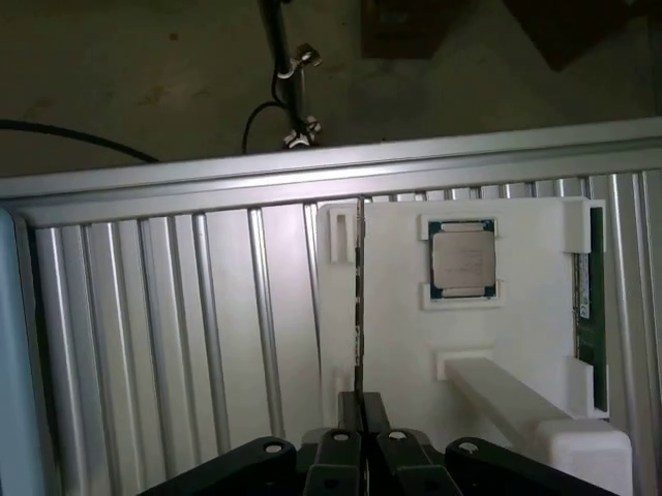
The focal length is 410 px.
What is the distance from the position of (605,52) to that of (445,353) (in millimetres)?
1324

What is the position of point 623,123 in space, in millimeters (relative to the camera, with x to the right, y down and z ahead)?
(214, -95, 294)

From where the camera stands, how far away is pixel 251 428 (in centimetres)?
29.0

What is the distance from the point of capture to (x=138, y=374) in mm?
286

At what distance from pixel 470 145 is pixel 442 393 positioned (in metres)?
0.178

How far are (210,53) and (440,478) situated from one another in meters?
1.281

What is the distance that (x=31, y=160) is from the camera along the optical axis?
1.131m

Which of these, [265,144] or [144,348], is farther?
[265,144]

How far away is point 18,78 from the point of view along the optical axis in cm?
113.9

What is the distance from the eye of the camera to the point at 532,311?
0.286 meters

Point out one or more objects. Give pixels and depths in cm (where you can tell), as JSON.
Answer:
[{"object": "processor chip", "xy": [462, 259], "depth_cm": 27.2}, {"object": "ram", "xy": [359, 300]}, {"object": "white holder", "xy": [517, 342], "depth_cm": 28.5}, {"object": "ribbed worktop", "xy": [156, 331], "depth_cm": 28.8}]

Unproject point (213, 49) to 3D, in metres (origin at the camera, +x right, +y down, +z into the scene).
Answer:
(-0.331, -0.580, 1.149)

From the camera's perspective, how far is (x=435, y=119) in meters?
1.148

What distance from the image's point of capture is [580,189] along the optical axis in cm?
29.4

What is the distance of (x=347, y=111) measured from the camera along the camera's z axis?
45.02 inches

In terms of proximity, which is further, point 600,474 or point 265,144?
point 265,144

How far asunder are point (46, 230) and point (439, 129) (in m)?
1.054

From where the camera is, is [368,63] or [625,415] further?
[368,63]
